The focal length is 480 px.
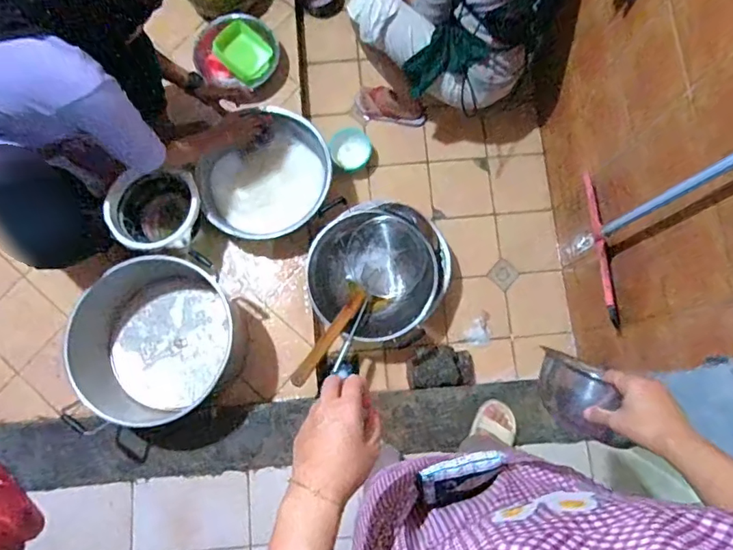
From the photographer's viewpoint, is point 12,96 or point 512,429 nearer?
point 12,96

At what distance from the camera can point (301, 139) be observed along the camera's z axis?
1.473 m

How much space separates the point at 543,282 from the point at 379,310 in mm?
553

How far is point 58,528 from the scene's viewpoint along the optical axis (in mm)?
1281

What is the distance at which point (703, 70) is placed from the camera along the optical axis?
88.5 centimetres

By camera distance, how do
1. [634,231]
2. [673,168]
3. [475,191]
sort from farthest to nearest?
[475,191], [634,231], [673,168]

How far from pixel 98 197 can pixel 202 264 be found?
402 millimetres

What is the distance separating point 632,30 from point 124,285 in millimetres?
1443

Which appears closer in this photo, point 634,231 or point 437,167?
point 634,231

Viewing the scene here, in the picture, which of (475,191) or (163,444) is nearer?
(163,444)

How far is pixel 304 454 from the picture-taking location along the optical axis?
0.422m

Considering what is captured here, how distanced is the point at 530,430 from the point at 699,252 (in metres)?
0.588

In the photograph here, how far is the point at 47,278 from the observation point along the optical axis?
58.03 inches

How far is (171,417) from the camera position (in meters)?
1.304

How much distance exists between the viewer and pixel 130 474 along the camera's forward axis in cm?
128.7

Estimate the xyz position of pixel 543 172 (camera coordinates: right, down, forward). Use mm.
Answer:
(606, -348, 1624)

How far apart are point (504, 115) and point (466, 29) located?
47.4cm

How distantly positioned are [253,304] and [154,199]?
42.2 centimetres

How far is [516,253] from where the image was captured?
1.577 m

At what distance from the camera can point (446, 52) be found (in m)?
1.316

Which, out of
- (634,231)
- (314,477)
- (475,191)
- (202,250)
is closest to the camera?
(314,477)

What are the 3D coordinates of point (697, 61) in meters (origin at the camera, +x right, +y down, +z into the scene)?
(0.627, -0.403, 0.897)

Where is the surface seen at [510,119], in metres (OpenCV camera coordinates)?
(0.503, -0.542, 1.665)
